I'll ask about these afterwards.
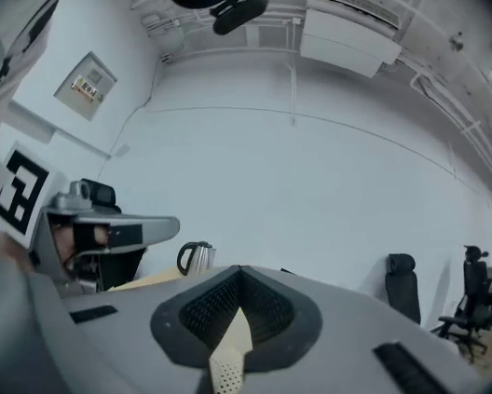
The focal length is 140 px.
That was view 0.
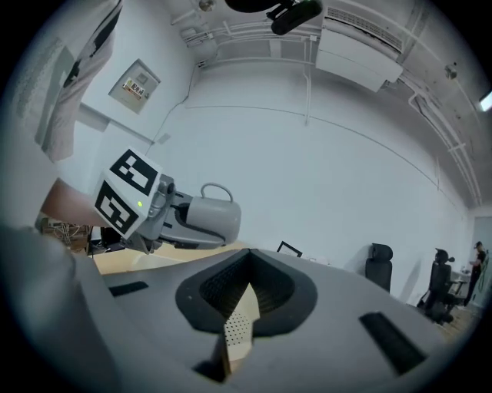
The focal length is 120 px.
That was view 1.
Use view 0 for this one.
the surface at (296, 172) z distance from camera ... 42 inches
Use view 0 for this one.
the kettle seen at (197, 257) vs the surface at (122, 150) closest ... the kettle seen at (197, 257)
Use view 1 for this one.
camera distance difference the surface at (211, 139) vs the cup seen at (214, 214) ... 41 inches
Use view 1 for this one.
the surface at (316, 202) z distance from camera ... 37 inches
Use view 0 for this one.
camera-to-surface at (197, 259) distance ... 28 inches
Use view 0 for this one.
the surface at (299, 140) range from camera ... 45 inches
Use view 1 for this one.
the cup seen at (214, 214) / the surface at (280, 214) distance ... 35 inches
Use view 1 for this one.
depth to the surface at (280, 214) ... 39 inches
